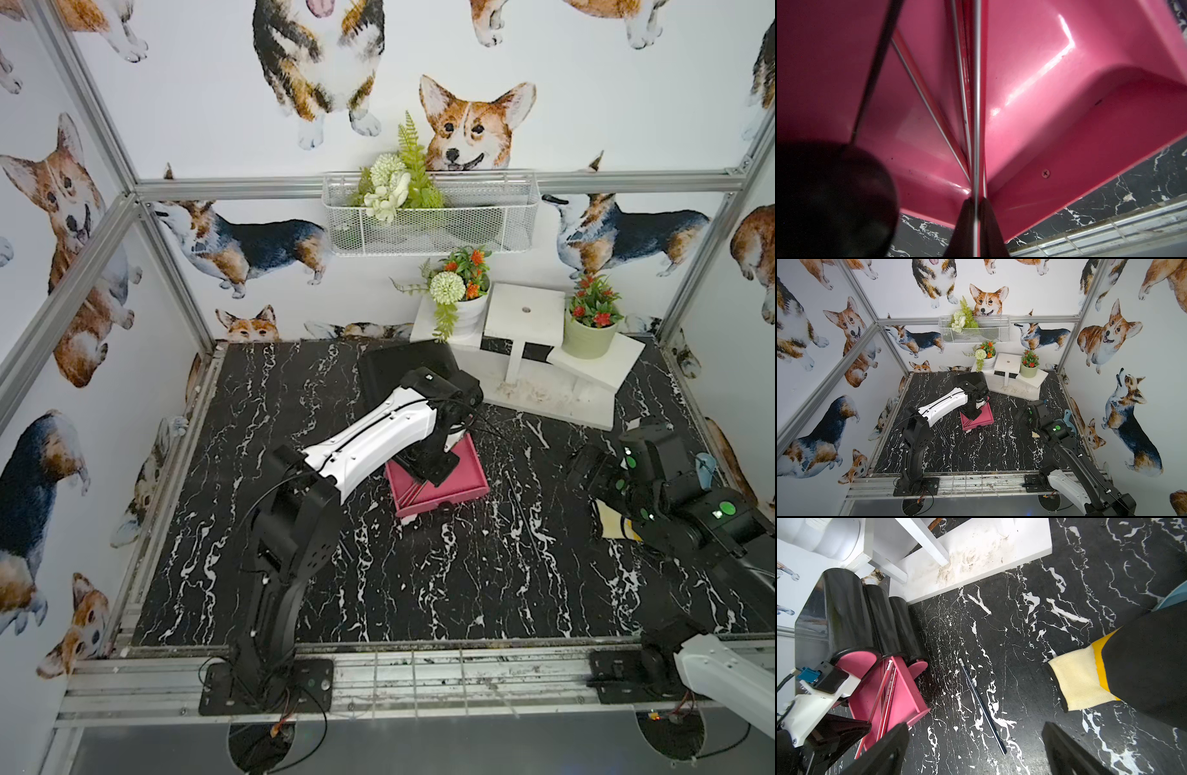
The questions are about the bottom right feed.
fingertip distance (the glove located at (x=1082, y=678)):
19.2 cm.
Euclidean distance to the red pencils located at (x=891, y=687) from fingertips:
28.8 cm.
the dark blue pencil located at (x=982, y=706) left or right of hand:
Right.
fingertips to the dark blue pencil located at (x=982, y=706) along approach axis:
14.4 cm.
